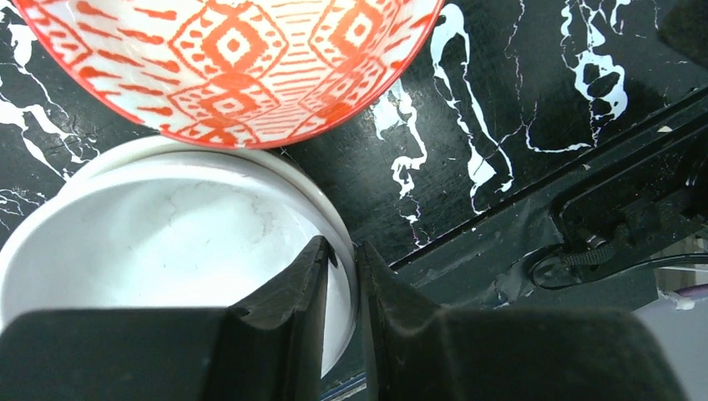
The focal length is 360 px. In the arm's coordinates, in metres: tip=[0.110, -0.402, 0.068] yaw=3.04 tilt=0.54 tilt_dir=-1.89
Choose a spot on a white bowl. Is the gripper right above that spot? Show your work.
White bowl: pixel (180, 229)
Spot straight below the gripper: (341, 246)
Gap right in the picture ≈ -0.068 m
Gap up in the picture ≈ 0.004 m
Picture right, in the arm's axes = (cos(yaw), sin(yaw)) = (cos(3.04), sin(3.04)) = (-0.995, 0.101)
Picture up, in the arm's axes = (-sin(yaw), cos(yaw)) = (-0.101, -0.995)
Move = gap right * picture right + gap up * picture up = -0.068 * (-0.995, 0.101) + 0.004 * (-0.101, -0.995) = (0.067, -0.011) m
Goal = tip + move = (0.110, -0.402) + (0.067, -0.011) = (0.177, -0.413) m
Length of the move = sqrt(0.067^2 + (-0.011)^2) = 0.068 m
Lined up (within 0.02 m)? 0.068 >= 0.02, so no
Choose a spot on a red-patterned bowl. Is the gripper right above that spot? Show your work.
Red-patterned bowl: pixel (235, 73)
Spot straight below the gripper: (341, 246)
Gap right in the picture ≈ -0.038 m
Gap up in the picture ≈ 0.067 m
Picture right, in the arm's axes = (cos(yaw), sin(yaw)) = (cos(3.04), sin(3.04)) = (-0.995, 0.101)
Picture up, in the arm's axes = (-sin(yaw), cos(yaw)) = (-0.101, -0.995)
Move = gap right * picture right + gap up * picture up = -0.038 * (-0.995, 0.101) + 0.067 * (-0.101, -0.995) = (0.031, -0.071) m
Goal = tip + move = (0.110, -0.402) + (0.031, -0.071) = (0.141, -0.473) m
Length of the move = sqrt(0.031^2 + (-0.071)^2) = 0.077 m
Lined up (within 0.02 m)? 0.077 >= 0.02, so no
